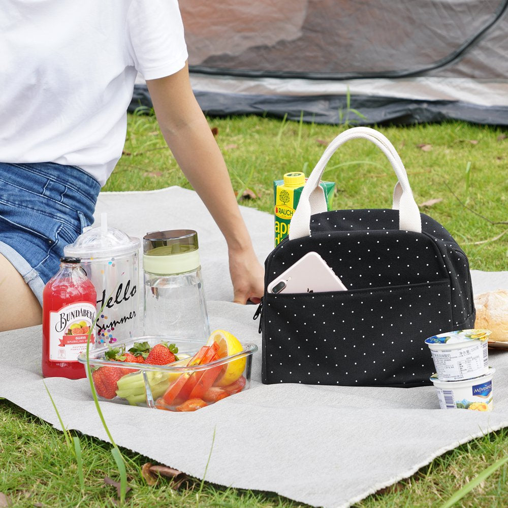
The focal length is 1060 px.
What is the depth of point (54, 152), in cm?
145.2
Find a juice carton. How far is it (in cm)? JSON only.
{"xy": [291, 200], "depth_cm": 148.9}
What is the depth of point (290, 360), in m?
1.274
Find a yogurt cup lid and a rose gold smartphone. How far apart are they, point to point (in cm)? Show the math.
Yogurt cup lid: at (459, 336), depth ≈ 118.6 cm
Rose gold smartphone: at (307, 277), depth ≈ 125.9 cm
Gap in the image plane ≈ 17.8 cm
Depth gap = 125.9 - 118.6 = 7.3 cm
Straight-line distance = √(gap in the image plane² + depth gap²) = √(17.8² + 7.3²) = 19.2 cm
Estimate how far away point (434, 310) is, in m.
1.255
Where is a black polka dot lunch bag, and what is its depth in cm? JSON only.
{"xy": [370, 293], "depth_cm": 125.2}
